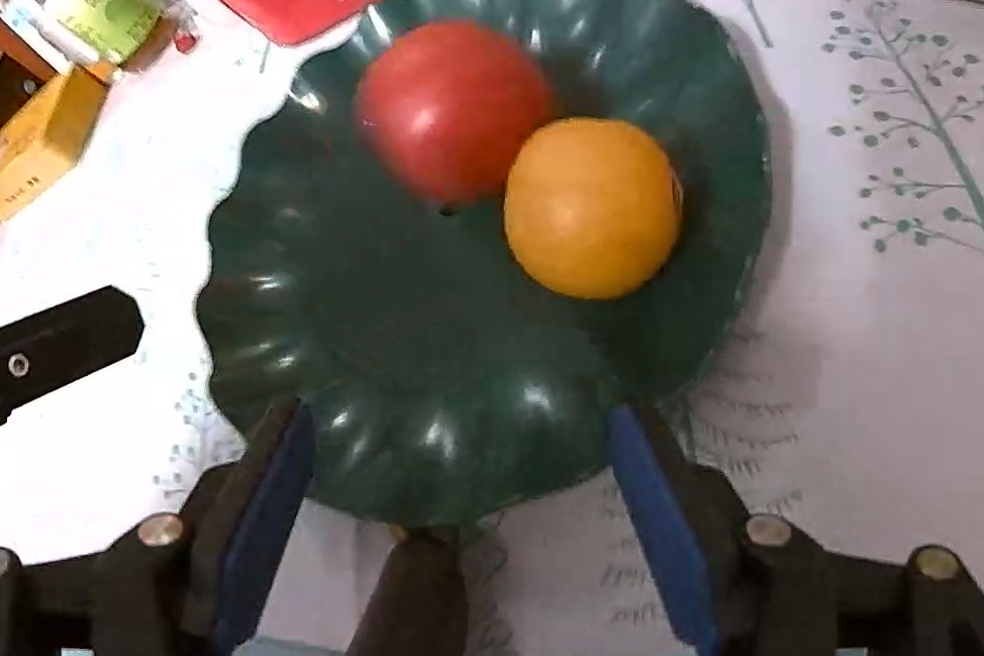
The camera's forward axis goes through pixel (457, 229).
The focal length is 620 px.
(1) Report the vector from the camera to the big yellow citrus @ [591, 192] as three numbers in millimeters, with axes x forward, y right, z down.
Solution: 166, 36, -15
